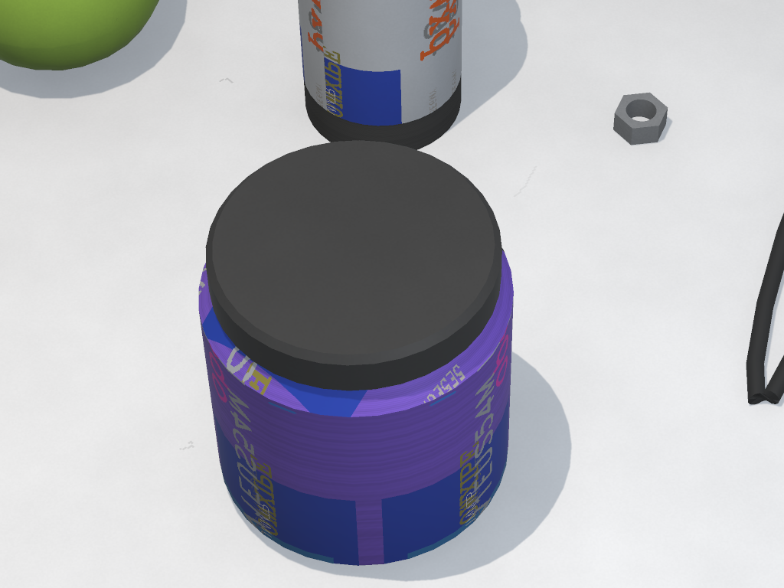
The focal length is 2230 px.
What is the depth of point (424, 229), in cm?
60.9
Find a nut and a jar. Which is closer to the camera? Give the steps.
Nut: at (641, 109), depth: about 76.9 cm
Jar: at (358, 351), depth: about 58.2 cm
Compare the depths: 58.2 < 76.9
Closer: jar
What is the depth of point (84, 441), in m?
0.688
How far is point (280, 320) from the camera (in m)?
0.590
